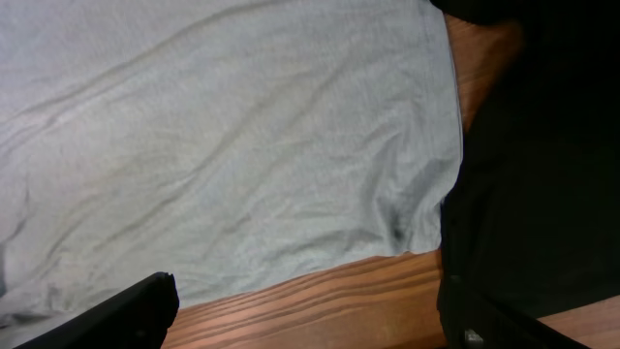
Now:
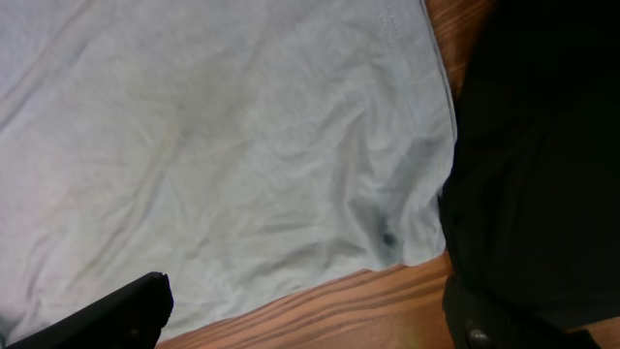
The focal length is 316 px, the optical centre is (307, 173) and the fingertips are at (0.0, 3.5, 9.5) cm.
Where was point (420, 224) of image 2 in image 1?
[426, 222]
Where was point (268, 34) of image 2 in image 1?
[345, 67]
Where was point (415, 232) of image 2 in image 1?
[422, 227]
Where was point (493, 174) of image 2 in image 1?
[483, 191]
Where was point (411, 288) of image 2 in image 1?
[405, 278]
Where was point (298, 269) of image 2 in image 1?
[322, 250]
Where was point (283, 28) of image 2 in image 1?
[357, 65]
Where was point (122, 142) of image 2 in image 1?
[200, 124]
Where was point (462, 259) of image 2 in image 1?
[452, 255]
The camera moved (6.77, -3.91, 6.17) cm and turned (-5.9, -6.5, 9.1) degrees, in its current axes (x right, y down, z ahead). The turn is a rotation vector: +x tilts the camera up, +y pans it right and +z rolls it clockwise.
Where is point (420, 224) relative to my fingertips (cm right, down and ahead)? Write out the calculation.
In image 1: (426, 222)
Lens distortion: small
With the camera's turn undone = (426, 222) rotated by (5.9, 6.5, -9.1) degrees = (472, 168)
Parallax in y = 168 - 224 = -56 px
Pixels from centre = 168 - 173 = -5 px
Depth = (focal length * move down - pixels from centre * move ahead) / parallax = (316 * (-3.91) - (-5) * 6.17) / (-56) = (-1235.56 - (-30.85)) / (-56) = -1204.71 / (-56) = 21.5 cm
Right of the camera = (x - centre x) * depth / focal length = (420 - 307) * 21.5 / 316 = 7.7 cm
Down from the camera = (y - centre y) * depth / focal length = (224 - 173) * 21.5 / 316 = 3.5 cm
From the fingertips = (right, down, depth) - fingertips = (7.7, 3.5, 21.5) - (0.0, 3.5, 9.5) = (7.7, 0.0, 12.0) cm
Would closing now pinch that exact spot? no
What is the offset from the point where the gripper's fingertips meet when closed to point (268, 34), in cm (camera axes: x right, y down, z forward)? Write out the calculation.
In image 1: (345, 67)
Lens distortion: small
With the camera's turn undone = (345, 67) rotated by (5.9, 6.5, -9.1) degrees = (363, 19)
Parallax in x = 363 - 268 = 95 px
Pixels from centre = 363 - 307 = 56 px
Depth = (focal length * move right - pixels from centre * move ahead) / parallax = (316 * 6.77 - 56 * 6.17) / 95 = (2139.32 - 345.52) / 95 = 1793.8 / 95 = 18.9 cm
Right of the camera = (x - centre x) * depth / focal length = (268 - 307) * 18.9 / 316 = -2.3 cm
Down from the camera = (y - centre y) * depth / focal length = (34 - 173) * 18.9 / 316 = -8.3 cm
From the fingertips = (right, down, depth) - fingertips = (-2.3, -8.3, 18.9) - (0.0, 3.5, 9.5) = (-2.3, -11.8, 9.4) cm
Would closing now pinch that exact spot? no
